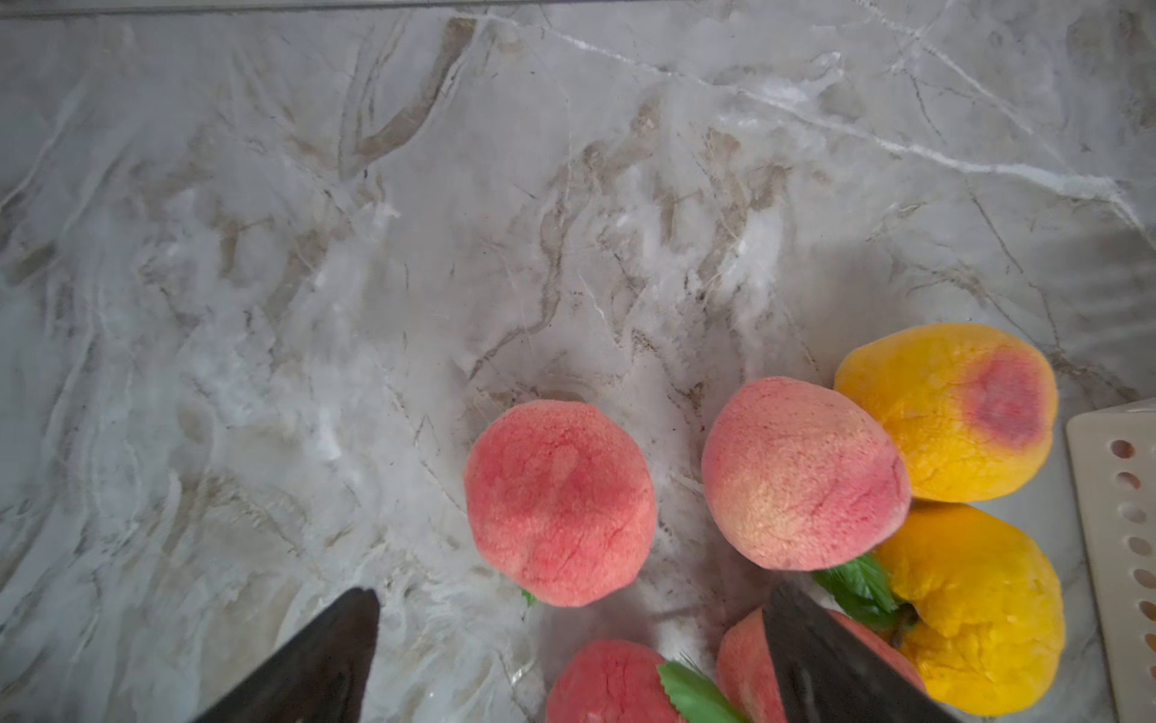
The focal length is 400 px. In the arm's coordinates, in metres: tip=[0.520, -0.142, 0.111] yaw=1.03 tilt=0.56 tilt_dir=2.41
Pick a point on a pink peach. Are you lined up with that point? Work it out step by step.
Pink peach: at (560, 504)
Spot straight below the gripper: (559, 558)
Gap right in the picture ≈ 0.001 m
Gap up in the picture ≈ 0.016 m
Picture right, in the arm's axes = (cos(yaw), sin(yaw)) = (cos(1.03), sin(1.03)) = (0.515, 0.857)
Picture up, in the arm's axes = (-sin(yaw), cos(yaw)) = (-0.857, 0.515)
Move = gap right × picture right + gap up × picture up = 0.001 × (0.515, 0.857) + 0.016 × (-0.857, 0.515) = (-0.013, 0.009) m
Target = tip + move = (0.520, -0.142) + (-0.013, 0.009) = (0.507, -0.133) m
Length of the move = √((-0.013)² + 0.009²) = 0.016 m
Lined up (within 0.02 m)? 0.016 < 0.02, so yes
